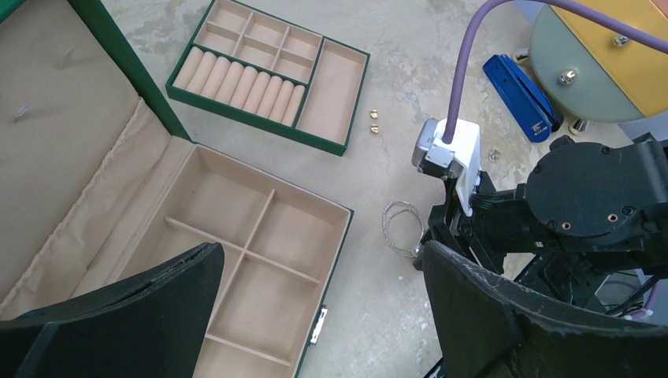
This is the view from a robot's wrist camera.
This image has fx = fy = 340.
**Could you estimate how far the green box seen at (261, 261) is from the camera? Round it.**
0.33 metres.

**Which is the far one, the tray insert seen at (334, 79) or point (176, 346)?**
The tray insert seen at (334, 79).

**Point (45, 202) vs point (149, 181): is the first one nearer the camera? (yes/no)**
Yes.

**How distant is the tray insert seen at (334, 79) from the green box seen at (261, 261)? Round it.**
0.27 metres.

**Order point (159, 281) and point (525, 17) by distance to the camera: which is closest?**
Point (159, 281).

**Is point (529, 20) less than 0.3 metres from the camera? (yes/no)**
No.

